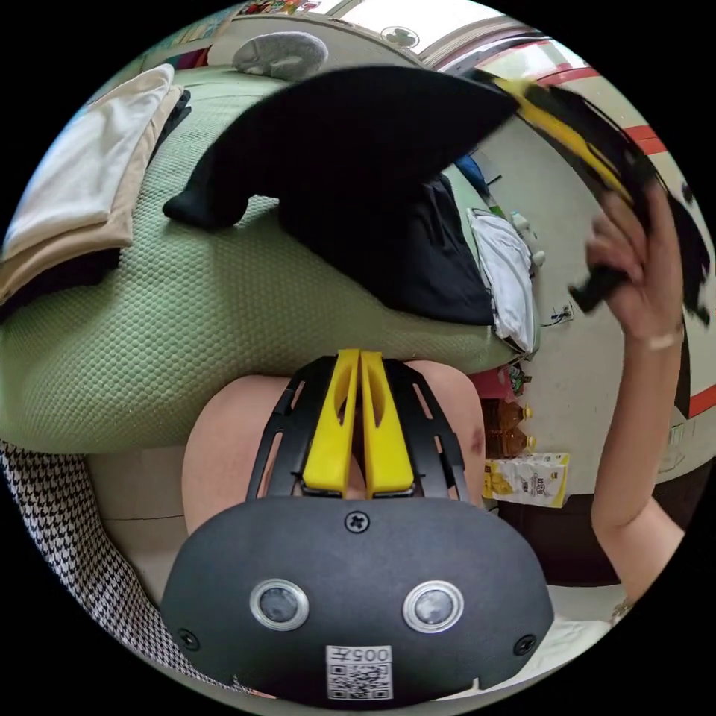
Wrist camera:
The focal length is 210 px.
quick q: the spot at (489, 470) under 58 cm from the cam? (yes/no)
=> no
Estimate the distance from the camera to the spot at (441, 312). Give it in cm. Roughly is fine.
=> 26
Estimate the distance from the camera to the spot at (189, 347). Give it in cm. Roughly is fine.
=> 13
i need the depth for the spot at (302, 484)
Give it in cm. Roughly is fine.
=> 6
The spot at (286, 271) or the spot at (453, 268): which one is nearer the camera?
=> spot at (286, 271)
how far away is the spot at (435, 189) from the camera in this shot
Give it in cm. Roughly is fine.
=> 28
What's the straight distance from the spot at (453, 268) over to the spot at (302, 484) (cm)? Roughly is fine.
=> 36
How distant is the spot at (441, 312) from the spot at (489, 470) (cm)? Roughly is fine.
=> 121
